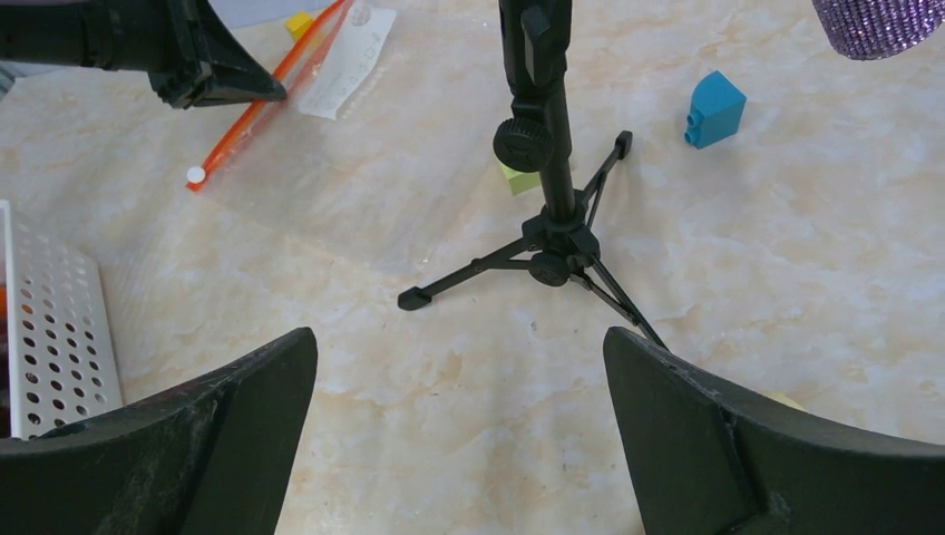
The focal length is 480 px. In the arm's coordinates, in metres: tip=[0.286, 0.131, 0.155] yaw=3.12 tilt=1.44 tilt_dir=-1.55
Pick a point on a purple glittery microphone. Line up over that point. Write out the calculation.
Purple glittery microphone: pixel (874, 28)
Going straight down, the gripper lands at: (533, 441)
Gap right in the image ≈ 0.151 m
Gap up in the image ≈ 0.099 m
Image right, in the arm's axes = (cos(yaw), sin(yaw)) = (cos(3.12), sin(3.12)) = (-1.000, 0.022)
Image up, in the arm's axes = (-sin(yaw), cos(yaw)) = (-0.022, -1.000)
Move = gap right * image right + gap up * image up = 0.151 * (-1.000, 0.022) + 0.099 * (-0.022, -1.000) = (-0.153, -0.096) m
Target = tip + move = (0.286, 0.131) + (-0.153, -0.096) = (0.133, 0.035) m
Distance to move = sqrt((-0.153)^2 + (-0.096)^2) = 0.181 m
Lined up before the move (within 0.02 m)? 0.181 >= 0.02, so no
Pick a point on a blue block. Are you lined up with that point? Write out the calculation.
Blue block: pixel (717, 106)
Going straight down, the gripper lands at: (533, 441)
Gap right in the image ≈ 0.137 m
Gap up in the image ≈ 0.189 m
Image right, in the arm's axes = (cos(yaw), sin(yaw)) = (cos(3.12), sin(3.12)) = (-1.000, 0.022)
Image up, in the arm's axes = (-sin(yaw), cos(yaw)) = (-0.022, -1.000)
Move = gap right * image right + gap up * image up = 0.137 * (-1.000, 0.022) + 0.189 * (-0.022, -1.000) = (-0.141, -0.186) m
Target = tip + move = (0.286, 0.131) + (-0.141, -0.186) = (0.145, -0.055) m
Distance to move = sqrt((-0.141)^2 + (-0.186)^2) = 0.233 m
Lined up (within 0.02 m)? 0.233 >= 0.02, so no
